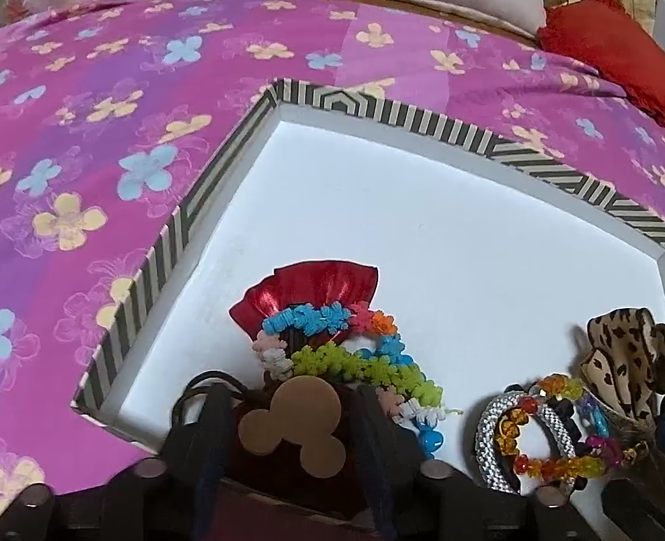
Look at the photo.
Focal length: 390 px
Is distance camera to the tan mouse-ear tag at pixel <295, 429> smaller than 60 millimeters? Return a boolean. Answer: false
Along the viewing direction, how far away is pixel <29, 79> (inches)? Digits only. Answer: 11.8
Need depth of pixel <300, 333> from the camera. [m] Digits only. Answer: 0.151
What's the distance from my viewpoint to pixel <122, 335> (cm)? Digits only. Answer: 13.7
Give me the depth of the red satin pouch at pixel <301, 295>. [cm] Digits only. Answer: 16.6
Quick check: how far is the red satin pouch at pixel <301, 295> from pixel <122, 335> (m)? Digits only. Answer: 0.077
